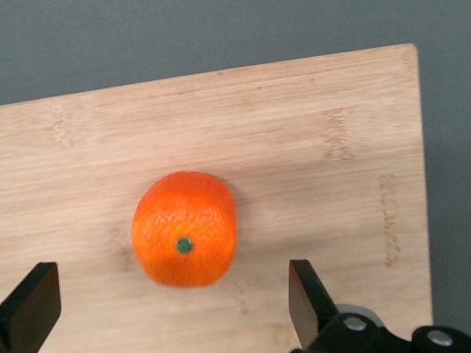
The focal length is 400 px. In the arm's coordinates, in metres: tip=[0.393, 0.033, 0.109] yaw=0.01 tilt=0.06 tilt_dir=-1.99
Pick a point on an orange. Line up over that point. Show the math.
Orange: pixel (183, 230)
Spot straight below the gripper: (184, 235)
Gap right in the picture ≈ 0.000 m
Gap up in the picture ≈ 0.003 m
Picture right, in the arm's axes = (cos(yaw), sin(yaw)) = (cos(0.01), sin(0.01)) = (1.000, 0.010)
Picture up, in the arm's axes = (-sin(yaw), cos(yaw)) = (-0.010, 1.000)
Move = gap right × picture right + gap up × picture up = 0.000 × (1.000, 0.010) + 0.003 × (-0.010, 1.000) = (0.000, 0.003) m
Goal = tip + move = (0.393, 0.033) + (0.000, 0.003) = (0.393, 0.036) m
Length of the move = √(0.000² + 0.003²) = 0.003 m
Lined up before moving (within 0.02 m)? 0.003 < 0.02, so yes
